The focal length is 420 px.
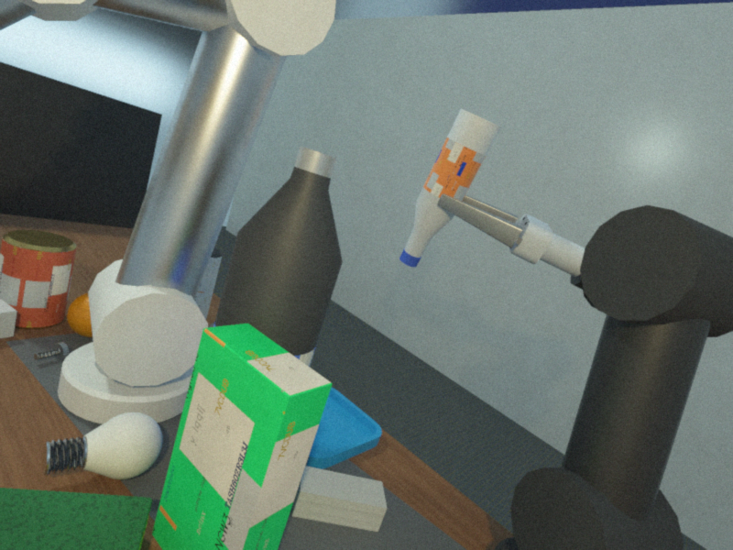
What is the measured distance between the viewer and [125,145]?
39.79 inches

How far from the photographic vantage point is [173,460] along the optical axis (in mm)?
308

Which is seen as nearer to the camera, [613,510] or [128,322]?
[613,510]

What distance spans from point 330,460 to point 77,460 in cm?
23.2

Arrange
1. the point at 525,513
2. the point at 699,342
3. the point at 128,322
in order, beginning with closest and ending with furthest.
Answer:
the point at 699,342 → the point at 525,513 → the point at 128,322

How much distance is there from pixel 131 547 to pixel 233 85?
0.369 meters

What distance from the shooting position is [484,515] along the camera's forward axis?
0.466 metres

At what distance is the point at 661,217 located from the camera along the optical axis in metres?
0.293

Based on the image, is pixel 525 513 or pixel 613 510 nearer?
pixel 613 510

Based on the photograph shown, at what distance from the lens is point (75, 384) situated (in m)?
0.410

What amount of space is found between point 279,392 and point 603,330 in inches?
10.18

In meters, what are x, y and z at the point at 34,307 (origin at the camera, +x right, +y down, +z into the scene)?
(-0.408, 0.040, 0.520)

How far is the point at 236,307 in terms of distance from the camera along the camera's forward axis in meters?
0.323

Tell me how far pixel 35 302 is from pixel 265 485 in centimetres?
44.4

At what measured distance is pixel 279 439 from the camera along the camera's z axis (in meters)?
0.248

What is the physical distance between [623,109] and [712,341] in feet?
4.312

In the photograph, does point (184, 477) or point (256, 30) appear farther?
point (256, 30)

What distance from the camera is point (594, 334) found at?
95.05 inches

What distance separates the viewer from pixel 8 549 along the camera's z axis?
0.820ft

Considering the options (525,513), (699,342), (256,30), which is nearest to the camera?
(699,342)

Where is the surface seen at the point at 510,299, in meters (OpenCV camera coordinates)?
(0.941, 0.158, 2.763)

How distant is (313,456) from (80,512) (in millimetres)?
214

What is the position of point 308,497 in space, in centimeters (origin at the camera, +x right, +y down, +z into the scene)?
(-5.2, 19.9, 38.0)
